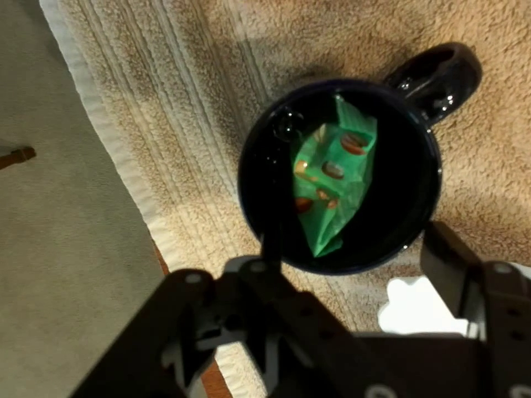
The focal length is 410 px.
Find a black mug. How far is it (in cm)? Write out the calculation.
Position in the image: (425, 90)
Edge pixels: (343, 78), (395, 254)
Apparent size = sqrt((395 - 343)^2 + (254 - 78)^2) = 184 px
Physical size: about 7.7 cm
Depth = focal length * physical size / apparent size = 410 * 7.7 / 184 = 17.2 cm
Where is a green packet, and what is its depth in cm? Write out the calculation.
Position in the image: (333, 156)
Edge pixels: (303, 229), (358, 110)
Apparent size = sqrt((358 - 303)^2 + (229 - 110)^2) = 131 px
Physical size: about 5.8 cm
Depth = focal length * physical size / apparent size = 410 * 5.8 / 131 = 18.2 cm
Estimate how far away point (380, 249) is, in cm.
17.7
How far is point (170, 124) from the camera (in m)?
0.258
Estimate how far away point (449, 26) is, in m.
0.228
